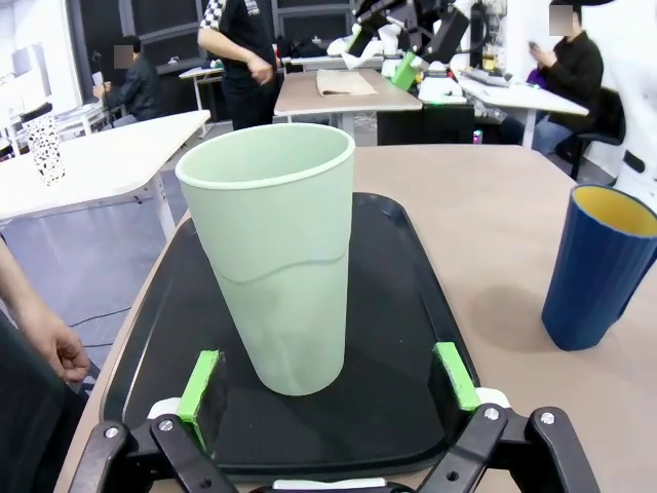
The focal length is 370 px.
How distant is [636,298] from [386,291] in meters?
0.268

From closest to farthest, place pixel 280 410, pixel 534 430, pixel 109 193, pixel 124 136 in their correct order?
pixel 534 430 < pixel 280 410 < pixel 109 193 < pixel 124 136

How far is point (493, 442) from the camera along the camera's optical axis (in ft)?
0.267

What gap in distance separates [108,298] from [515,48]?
443.0 centimetres

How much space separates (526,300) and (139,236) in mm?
2362

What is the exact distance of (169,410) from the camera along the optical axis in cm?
9.9

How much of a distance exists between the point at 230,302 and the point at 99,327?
1693 millimetres

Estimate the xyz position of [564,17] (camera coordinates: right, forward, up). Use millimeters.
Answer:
(1578, 1748, 1574)

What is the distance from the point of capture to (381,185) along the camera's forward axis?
1.686 feet

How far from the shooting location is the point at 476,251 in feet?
1.207

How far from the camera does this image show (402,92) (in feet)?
5.228

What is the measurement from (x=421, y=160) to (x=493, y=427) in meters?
0.552

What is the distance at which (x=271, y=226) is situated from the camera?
15.3cm

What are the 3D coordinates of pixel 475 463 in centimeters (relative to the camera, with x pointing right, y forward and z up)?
(3.6, 7.5, -5.1)

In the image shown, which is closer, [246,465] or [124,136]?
[246,465]

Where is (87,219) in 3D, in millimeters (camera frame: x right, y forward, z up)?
(-1896, 2509, 274)

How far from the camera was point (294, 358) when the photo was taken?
21.4cm

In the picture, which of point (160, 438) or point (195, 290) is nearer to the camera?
point (160, 438)

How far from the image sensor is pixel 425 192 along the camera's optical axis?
0.489m

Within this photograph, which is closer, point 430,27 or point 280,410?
point 280,410

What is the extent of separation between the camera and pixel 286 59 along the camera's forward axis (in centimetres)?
354.8

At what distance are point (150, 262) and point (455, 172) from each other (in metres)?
1.861

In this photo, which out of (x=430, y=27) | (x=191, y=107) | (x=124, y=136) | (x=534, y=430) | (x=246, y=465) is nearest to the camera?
(x=534, y=430)
